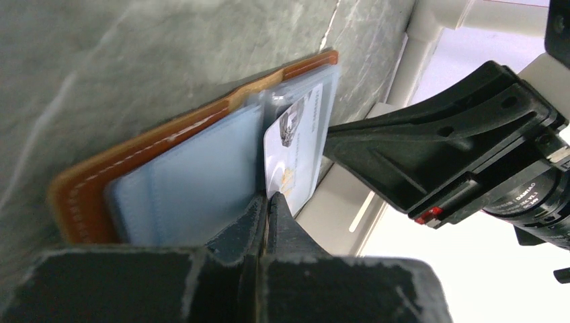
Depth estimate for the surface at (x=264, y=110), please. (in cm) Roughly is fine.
12 cm
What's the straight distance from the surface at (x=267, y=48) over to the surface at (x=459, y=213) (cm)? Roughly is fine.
16 cm
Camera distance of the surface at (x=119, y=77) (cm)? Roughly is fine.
7 cm
